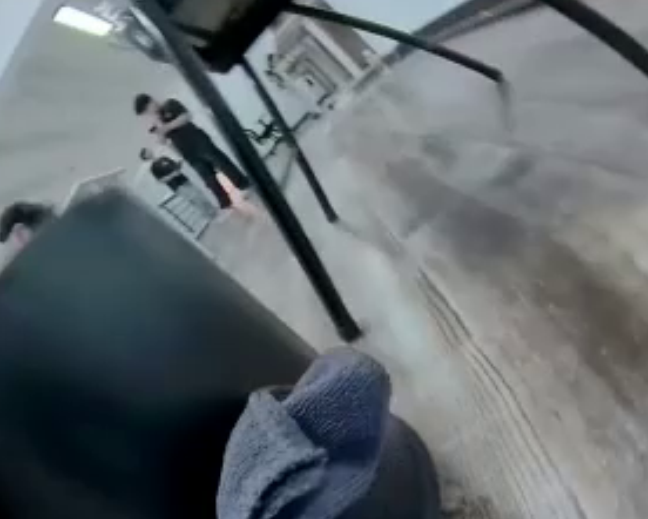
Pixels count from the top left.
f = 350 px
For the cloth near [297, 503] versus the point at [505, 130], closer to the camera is the cloth near [297, 503].
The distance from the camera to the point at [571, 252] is 27 centimeters.
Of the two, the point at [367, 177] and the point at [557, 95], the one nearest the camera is the point at [557, 95].
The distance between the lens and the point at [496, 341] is 26 centimeters.
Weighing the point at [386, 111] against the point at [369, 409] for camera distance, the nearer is the point at [369, 409].
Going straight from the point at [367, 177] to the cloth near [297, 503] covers 84 centimeters.
